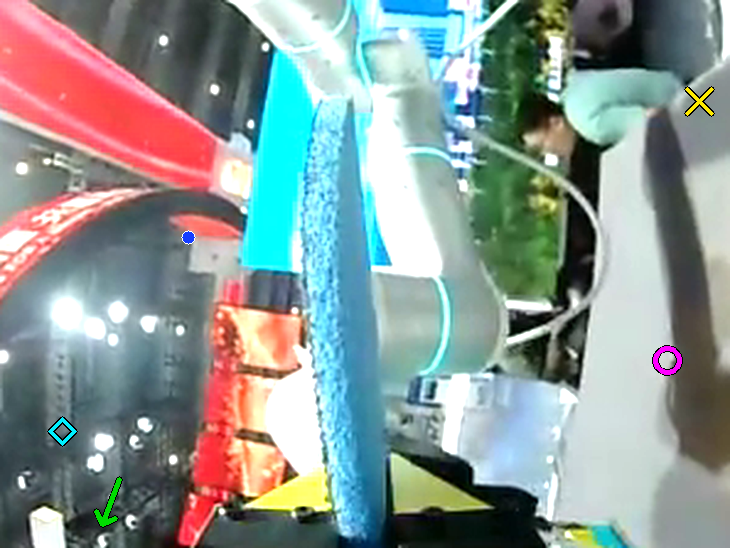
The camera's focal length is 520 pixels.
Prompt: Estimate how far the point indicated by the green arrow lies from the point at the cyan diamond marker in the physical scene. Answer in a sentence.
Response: distance from the point at the cyan diamond marker to the point indicated by the green arrow is roughly 5.2 feet

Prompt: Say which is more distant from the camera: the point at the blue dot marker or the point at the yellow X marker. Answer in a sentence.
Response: Of the point at the blue dot marker and the point at the yellow X marker, the one farther from the camera is the point at the blue dot marker.

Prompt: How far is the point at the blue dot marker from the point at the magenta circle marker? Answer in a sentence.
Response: The Euclidean distance from the point at the blue dot marker to the point at the magenta circle marker measures 23.6 feet.

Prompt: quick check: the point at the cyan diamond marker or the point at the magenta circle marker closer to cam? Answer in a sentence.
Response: Between the point at the cyan diamond marker and the point at the magenta circle marker, the one that comes first in depth is the point at the magenta circle marker.

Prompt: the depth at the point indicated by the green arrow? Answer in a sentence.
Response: The camera is separated from the point indicated by the green arrow by 18.7 feet.

